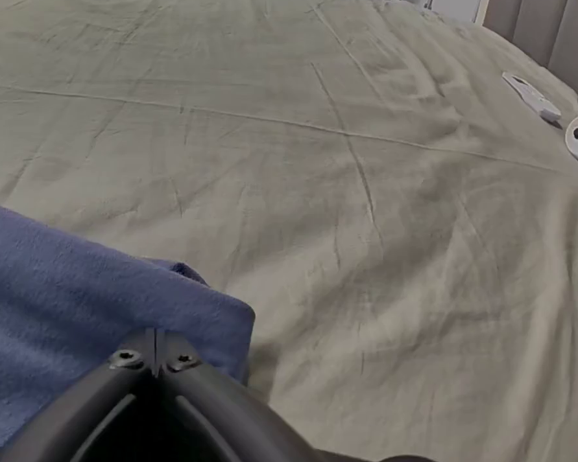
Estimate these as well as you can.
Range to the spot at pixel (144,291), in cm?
It's about 11.3 cm away.
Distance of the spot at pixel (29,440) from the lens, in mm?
49 mm or so.
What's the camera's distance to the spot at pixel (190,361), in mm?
It's 84 mm away.
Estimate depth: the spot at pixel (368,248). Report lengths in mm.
Around 198 mm.
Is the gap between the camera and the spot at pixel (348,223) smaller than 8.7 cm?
No
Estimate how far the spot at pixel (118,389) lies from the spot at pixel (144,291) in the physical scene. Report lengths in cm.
~4.6 cm
